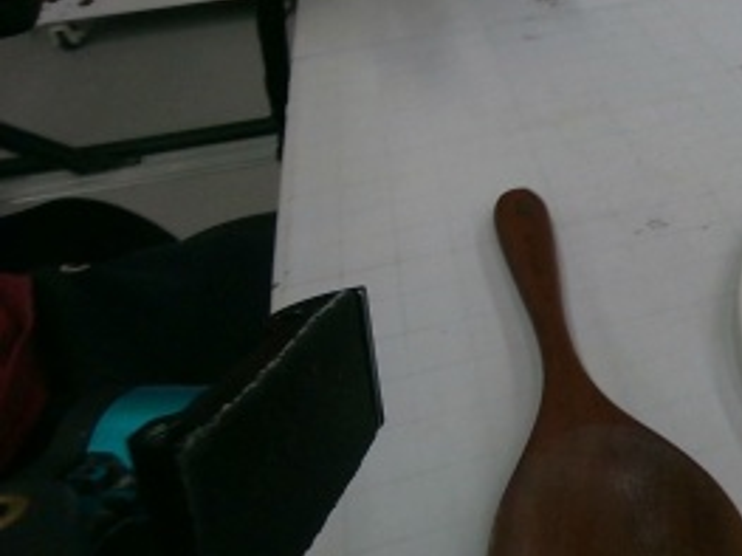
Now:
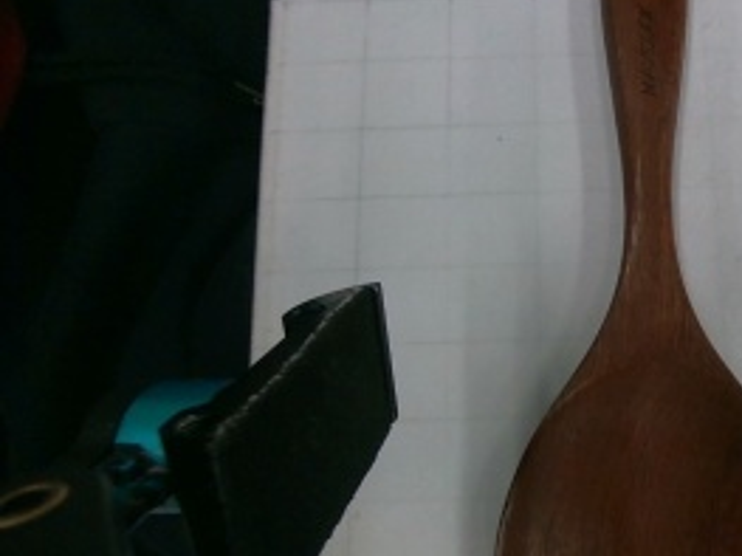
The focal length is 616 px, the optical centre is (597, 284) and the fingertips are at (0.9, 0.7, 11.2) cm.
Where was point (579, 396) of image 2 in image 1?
[529, 463]
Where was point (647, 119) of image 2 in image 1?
[541, 287]
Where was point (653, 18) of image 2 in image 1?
[533, 238]
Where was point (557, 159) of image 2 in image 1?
[486, 335]
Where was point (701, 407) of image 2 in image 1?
[631, 453]
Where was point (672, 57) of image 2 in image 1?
[550, 254]
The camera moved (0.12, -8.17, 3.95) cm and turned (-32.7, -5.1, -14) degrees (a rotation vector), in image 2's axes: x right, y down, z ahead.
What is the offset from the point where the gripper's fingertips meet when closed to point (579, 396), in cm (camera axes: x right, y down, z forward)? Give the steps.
Same point in image 1: (529, 463)
Lens distortion: small
With the camera's turn undone = (529, 463) rotated by (32.7, 5.1, 14) degrees = (588, 90)
Shift in y = 90 − 396 = -306 px
Pixels from centre = 90 − 284 = -194 px
Depth = (focal length × move down − pixels from centre × move ahead) / shift = (616 × (-8.17) − (-194) × 3.95) / (-306) = (-5032.72 − (-766.3)) / (-306) = -4266.42 / (-306) = 13.9 cm
Right of the camera = (x − centre x) × depth / focal length = (579 − 597) × 13.9 / 616 = -0.4 cm
Down from the camera = (y − centre y) × depth / focal length = (396 − 284) × 13.9 / 616 = 2.5 cm
Offset = (right, down, depth) − fingertips = (-0.4, 2.5, 13.9) − (0.9, 0.7, 11.2) = (-1.3, 1.8, 2.7) cm
Would closing now pinch that exact spot? no
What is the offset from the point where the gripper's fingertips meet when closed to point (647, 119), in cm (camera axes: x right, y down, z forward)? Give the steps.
Same point in image 1: (541, 287)
Lens distortion: small
With the camera's turn undone = (541, 287) rotated by (32.7, 5.1, 14) degrees = (642, -113)
Shift in y = -113 − 119 = -232 px
Pixels from centre = -113 − 284 = -397 px
Depth = (focal length × move down − pixels from centre × move ahead) / shift = (616 × (-8.17) − (-397) × 3.95) / (-232) = (-5032.72 − (-1568.15)) / (-232) = -3464.57 / (-232) = 14.9 cm
Right of the camera = (x − centre x) × depth / focal length = (647 − 597) × 14.9 / 616 = 1.2 cm
Down from the camera = (y − centre y) × depth / focal length = (119 − 284) × 14.9 / 616 = -4.0 cm
Offset = (right, down, depth) − fingertips = (1.2, -4.0, 14.9) − (0.9, 0.7, 11.2) = (0.3, -4.7, 3.7) cm
Would closing now pinch that exact spot? no
